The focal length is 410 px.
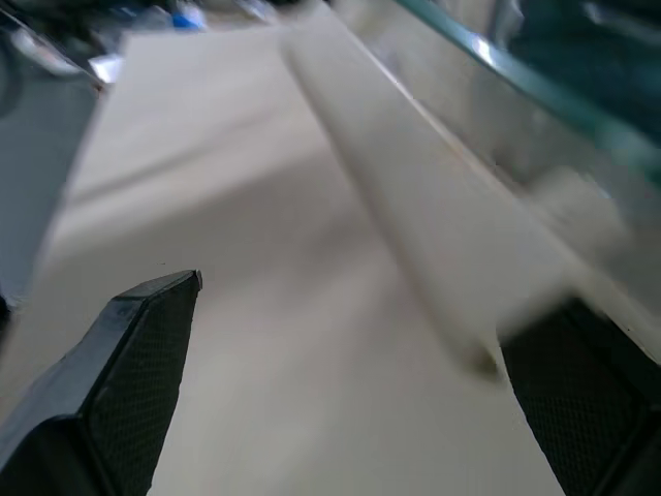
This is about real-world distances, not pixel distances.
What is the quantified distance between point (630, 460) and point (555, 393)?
16 mm

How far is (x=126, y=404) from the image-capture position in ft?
0.209

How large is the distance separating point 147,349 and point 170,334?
0.44 inches

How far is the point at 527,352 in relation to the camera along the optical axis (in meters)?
0.086

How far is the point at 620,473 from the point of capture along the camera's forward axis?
0.061 metres

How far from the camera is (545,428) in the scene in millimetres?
77

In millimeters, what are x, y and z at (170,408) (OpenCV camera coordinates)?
(-31, 32, 81)

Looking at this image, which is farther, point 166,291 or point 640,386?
point 166,291

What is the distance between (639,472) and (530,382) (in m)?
0.024

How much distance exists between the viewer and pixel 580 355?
6.9 cm

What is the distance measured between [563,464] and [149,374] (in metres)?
0.075

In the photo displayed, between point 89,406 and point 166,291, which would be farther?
point 166,291

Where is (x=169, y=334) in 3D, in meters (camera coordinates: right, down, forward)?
(-0.031, 0.017, 0.081)

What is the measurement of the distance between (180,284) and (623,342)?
0.280ft

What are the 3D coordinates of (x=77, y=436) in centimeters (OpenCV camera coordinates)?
(-3.4, 2.6, 5.5)

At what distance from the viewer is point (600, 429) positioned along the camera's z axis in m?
0.064

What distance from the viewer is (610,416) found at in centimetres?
6.2

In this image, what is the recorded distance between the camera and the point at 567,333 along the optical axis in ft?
0.242

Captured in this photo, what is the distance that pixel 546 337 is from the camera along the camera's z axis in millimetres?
79
